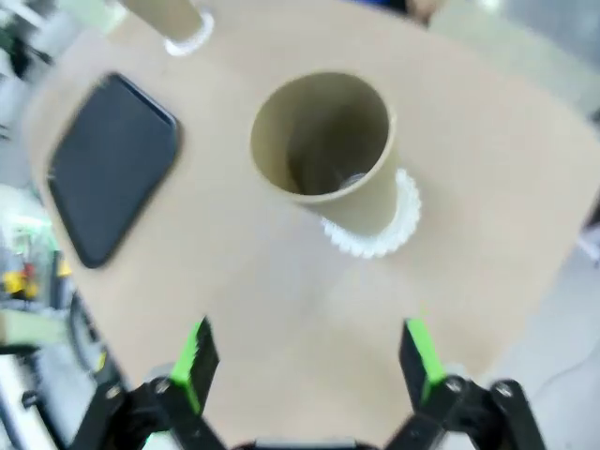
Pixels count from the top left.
Checking: how far is the spot at pixel column 531, row 280 from the spot at pixel column 293, row 108? Report lengths in cm. Just the number.
25.0
Between the spot at pixel column 195, row 121 and the spot at pixel column 531, row 280, which is further from where the shot was taken?
spot at pixel column 195, row 121
How far is the spot at pixel column 423, row 360 from the spot at pixel column 94, row 333? Report lengths in cm. Just the number.
71.5
Find the depth of the spot at pixel column 532, row 253. Report lengths in cm. Just the number.
26.2
Between the spot at pixel column 293, row 108 and the spot at pixel column 311, row 139, which is at greater depth?
spot at pixel column 311, row 139
